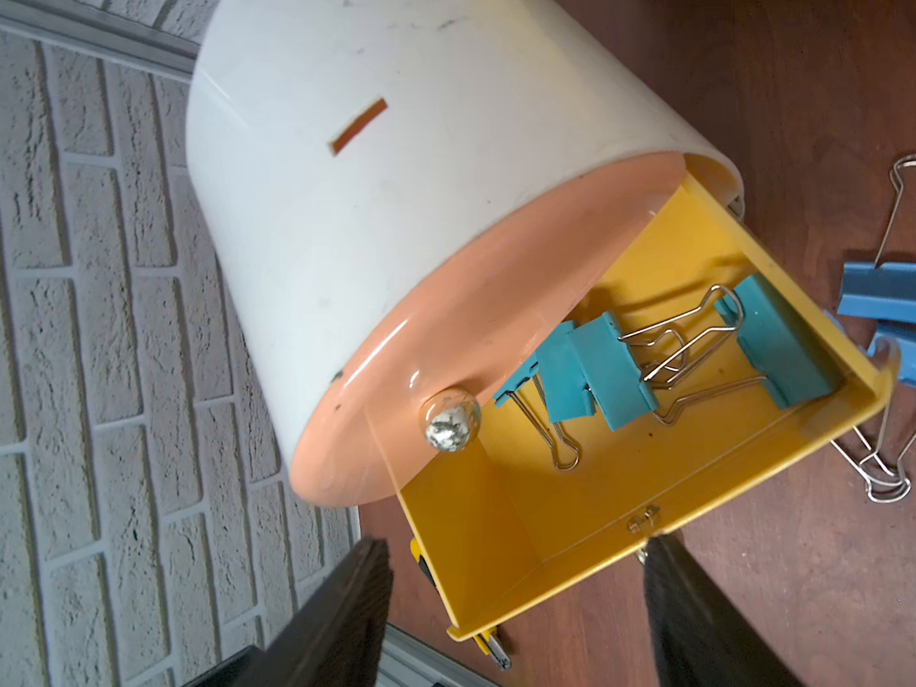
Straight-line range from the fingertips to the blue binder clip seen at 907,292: 253 millimeters.
